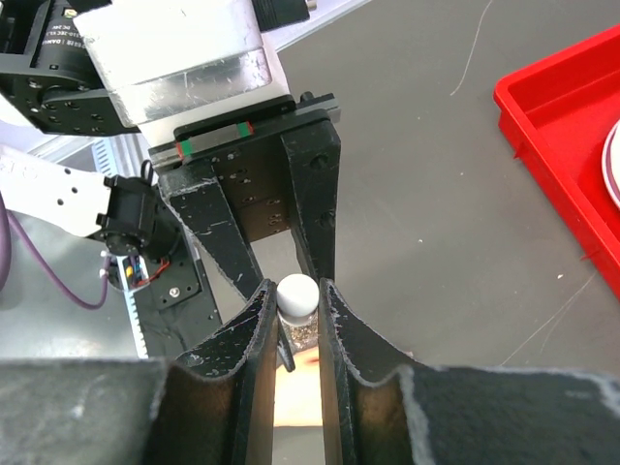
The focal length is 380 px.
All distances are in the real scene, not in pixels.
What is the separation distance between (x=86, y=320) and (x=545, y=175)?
2.144ft

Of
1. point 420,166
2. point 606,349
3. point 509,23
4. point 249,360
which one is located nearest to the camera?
point 249,360

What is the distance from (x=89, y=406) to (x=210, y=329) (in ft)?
1.669

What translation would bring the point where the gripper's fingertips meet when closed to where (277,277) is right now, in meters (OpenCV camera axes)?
(-0.040, 0.037, 0.367)

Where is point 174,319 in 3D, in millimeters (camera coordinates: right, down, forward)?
(-189, 117, 528)

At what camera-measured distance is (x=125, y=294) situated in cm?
56.2

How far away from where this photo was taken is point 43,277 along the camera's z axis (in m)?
0.610

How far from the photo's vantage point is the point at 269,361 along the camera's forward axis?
3.38 inches

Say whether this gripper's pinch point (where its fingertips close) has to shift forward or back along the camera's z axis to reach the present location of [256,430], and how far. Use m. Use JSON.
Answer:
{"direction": "back", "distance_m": 0.084}

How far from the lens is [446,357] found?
17.18 inches

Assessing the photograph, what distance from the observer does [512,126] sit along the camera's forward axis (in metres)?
0.458

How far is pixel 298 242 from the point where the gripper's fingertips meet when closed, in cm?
5.0

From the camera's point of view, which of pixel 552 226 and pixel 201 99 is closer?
pixel 201 99

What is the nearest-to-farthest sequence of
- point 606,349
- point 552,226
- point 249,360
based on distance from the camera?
point 249,360 → point 606,349 → point 552,226

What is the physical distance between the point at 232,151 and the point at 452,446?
0.439 ft

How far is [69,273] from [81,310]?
0.232ft

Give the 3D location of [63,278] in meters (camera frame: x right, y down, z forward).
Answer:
(-0.394, 0.068, 0.600)

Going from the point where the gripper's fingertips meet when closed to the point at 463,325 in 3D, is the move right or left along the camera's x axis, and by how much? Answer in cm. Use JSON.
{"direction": "right", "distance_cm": 18.4}

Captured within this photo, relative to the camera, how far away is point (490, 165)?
49.4 centimetres

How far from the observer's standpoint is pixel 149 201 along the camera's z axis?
0.473 metres

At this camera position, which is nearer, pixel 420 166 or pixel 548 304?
pixel 548 304

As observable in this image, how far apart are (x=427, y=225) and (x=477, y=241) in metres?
0.063

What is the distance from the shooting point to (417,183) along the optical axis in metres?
0.510

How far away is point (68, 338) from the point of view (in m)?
0.563

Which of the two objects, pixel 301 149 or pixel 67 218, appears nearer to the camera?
pixel 301 149

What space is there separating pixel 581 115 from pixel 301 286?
522 mm

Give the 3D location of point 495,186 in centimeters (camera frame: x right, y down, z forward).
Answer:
(23.8, -6.3, 48.4)
